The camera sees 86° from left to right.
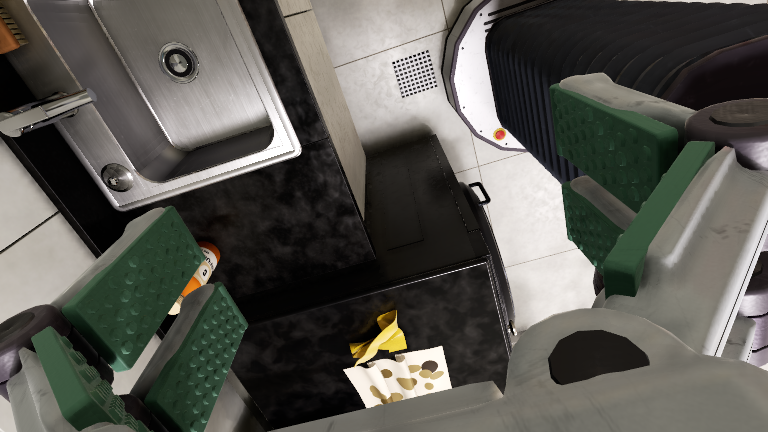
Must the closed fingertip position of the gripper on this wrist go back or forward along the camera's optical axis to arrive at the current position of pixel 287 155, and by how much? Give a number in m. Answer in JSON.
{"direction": "forward", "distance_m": 0.767}

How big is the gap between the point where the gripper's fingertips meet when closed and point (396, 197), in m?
1.207

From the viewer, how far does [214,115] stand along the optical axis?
1013mm

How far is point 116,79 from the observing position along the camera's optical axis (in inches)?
36.15

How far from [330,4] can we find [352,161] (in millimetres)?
649

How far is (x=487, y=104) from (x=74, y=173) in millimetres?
1209

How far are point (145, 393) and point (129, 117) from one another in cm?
100.5

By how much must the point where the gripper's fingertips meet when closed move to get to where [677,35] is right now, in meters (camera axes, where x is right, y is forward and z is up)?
(0.453, 0.505, 0.279)

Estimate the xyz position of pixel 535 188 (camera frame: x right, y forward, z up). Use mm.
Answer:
(697, 1899, 126)

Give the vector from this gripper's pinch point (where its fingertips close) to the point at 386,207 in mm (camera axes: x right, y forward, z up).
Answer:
(10, 1166, 28)

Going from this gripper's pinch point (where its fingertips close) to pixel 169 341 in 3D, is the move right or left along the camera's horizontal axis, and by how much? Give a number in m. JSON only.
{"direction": "left", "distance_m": 0.058}

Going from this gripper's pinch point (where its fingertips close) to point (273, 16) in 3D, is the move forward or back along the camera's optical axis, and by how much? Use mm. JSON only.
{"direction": "forward", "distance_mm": 642}

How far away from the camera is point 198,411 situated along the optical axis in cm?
11.0

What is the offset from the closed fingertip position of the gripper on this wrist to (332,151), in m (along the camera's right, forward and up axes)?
(-0.110, 0.770, 0.142)

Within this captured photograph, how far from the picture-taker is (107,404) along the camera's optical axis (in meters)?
0.067

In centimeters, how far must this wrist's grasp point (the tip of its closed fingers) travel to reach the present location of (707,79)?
58.3

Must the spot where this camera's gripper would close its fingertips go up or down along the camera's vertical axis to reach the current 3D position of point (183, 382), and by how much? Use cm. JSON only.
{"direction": "down", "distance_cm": 4.2}

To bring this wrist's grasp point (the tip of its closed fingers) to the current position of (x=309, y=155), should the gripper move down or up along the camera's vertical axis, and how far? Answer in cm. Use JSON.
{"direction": "up", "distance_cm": 13.4}

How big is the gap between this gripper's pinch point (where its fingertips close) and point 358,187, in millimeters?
1152

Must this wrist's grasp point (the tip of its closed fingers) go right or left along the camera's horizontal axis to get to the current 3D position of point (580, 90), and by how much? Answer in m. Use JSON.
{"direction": "right", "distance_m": 0.049}
